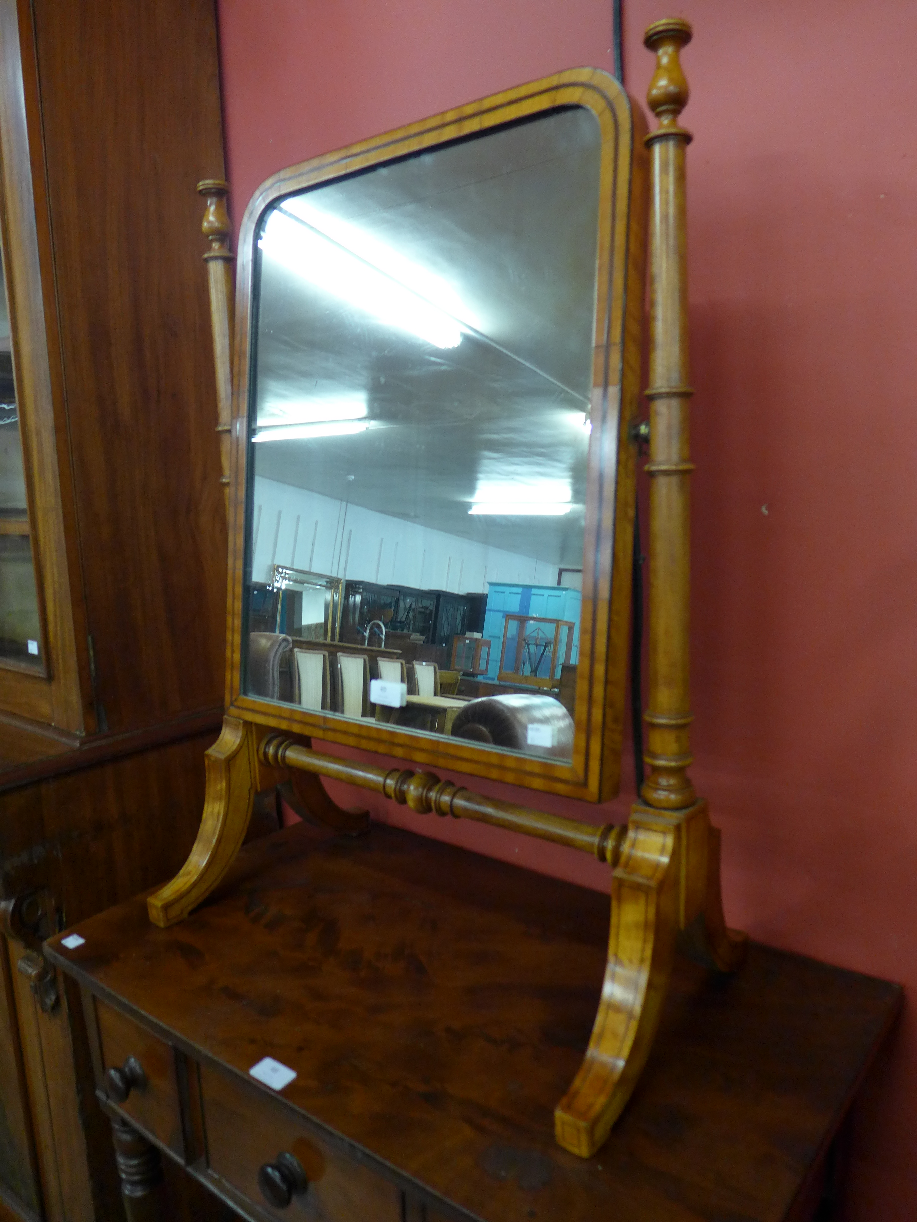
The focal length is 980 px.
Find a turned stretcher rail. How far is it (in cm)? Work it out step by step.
Pixel: (445, 797)
Opposite edges: (258, 749), (618, 848)
Apparent size = sqrt((618 - 258)^2 + (848 - 749)^2) = 373 px
Actual size ≈ 33.4 cm
Distance = focal length * actual size / apparent size = 980 * 33.4 / 373 = 87.8 cm
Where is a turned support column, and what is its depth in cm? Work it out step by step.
Pixel: (671, 433)
Opposite edges: (671, 23), (671, 805)
Apparent size = 805 - 23 = 782 px
Actual size ≈ 58.9 cm
Distance = focal length * actual size / apparent size = 980 * 58.9 / 782 = 73.8 cm
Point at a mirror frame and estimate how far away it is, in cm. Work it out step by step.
Pixel: (605, 441)
Opposite edges: (477, 771), (520, 87)
Apparent size = sqrt((520 - 477)^2 + (771 - 87)^2) = 685 px
Actual size ≈ 53.6 cm
Distance = focal length * actual size / apparent size = 980 * 53.6 / 685 = 76.7 cm
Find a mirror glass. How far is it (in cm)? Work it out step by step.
Pixel: (428, 439)
Opposite edges: (404, 727), (457, 141)
Apparent size = sqrt((457 - 404)^2 + (727 - 141)^2) = 588 px
Actual size ≈ 54.0 cm
Distance = focal length * actual size / apparent size = 980 * 54.0 / 588 = 90.0 cm
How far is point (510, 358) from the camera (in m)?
0.84
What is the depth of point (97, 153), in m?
1.13
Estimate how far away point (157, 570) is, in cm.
121.3
